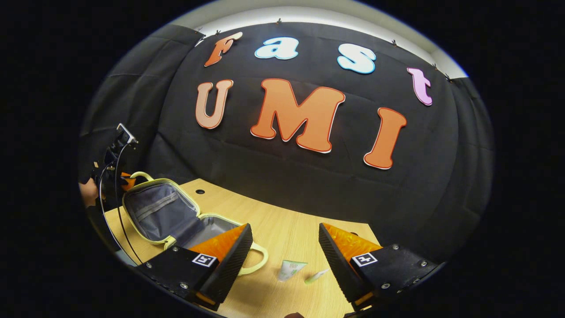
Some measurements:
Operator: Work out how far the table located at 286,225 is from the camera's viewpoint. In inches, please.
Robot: around 22.5 inches
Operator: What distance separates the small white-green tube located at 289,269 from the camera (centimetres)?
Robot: around 23.6 centimetres
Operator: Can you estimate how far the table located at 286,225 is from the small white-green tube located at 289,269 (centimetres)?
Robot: around 33.9 centimetres
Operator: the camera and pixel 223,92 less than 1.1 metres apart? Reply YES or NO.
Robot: YES
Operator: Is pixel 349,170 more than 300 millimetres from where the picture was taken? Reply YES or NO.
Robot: YES
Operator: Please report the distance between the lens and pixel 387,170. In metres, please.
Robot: around 0.517 metres
